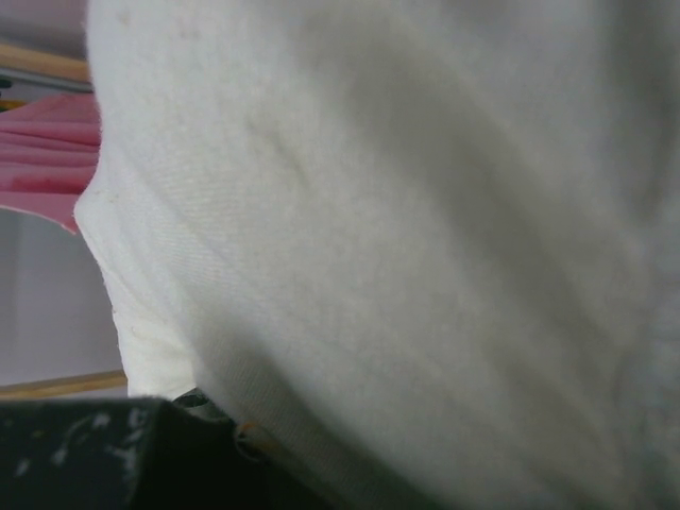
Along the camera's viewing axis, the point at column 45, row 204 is 0.500 meters out.
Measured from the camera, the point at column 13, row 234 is 0.732 meters away.
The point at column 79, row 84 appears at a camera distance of 0.684 meters.
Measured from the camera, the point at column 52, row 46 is 0.678 meters away.
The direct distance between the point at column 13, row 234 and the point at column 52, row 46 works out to 0.330 meters.
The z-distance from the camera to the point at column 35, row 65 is 0.643 meters.
